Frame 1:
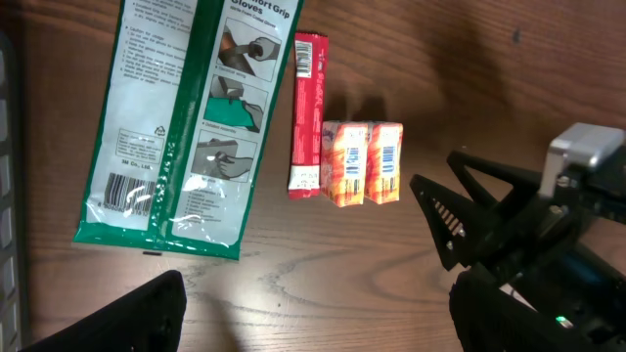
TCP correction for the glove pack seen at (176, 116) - Left by 11.5 centimeters, up by 0.1 centimeters
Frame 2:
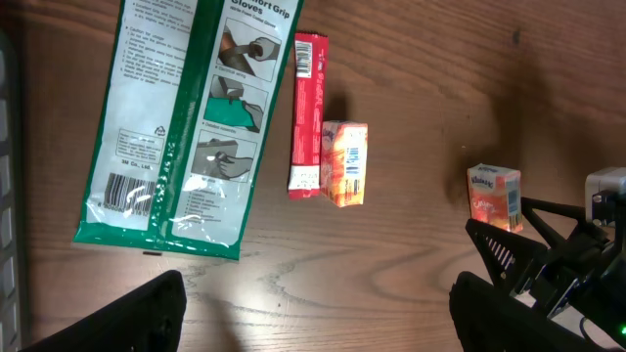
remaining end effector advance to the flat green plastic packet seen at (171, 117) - 18.7 centimeters
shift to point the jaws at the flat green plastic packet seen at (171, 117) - Left by 11.9 centimeters, up by 0.0 centimeters
